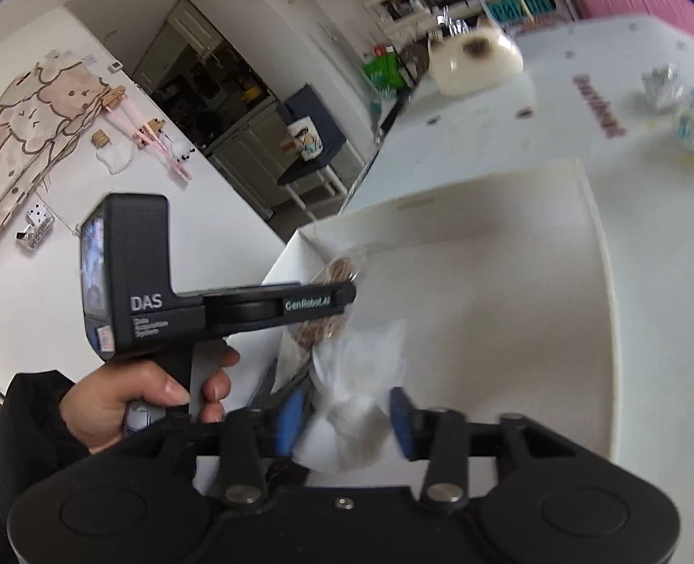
Between the spot at pixel (364, 518) and the spot at pixel (147, 99), how much farther out is the latter? [inches]
=> around 39.8 inches
Can you tell how far the spot at pixel (167, 390) is from the camera? [inches]
=> around 5.9 inches
For the log: distance between the spot at pixel (364, 518) and the spot at pixel (487, 201)? [inches]
=> around 9.4 inches
What's the distance to the spot at pixel (487, 201) from the camera position? [inches]
=> around 9.4 inches
Estimate depth: the spot at pixel (474, 35). [inches]
=> around 17.5 inches
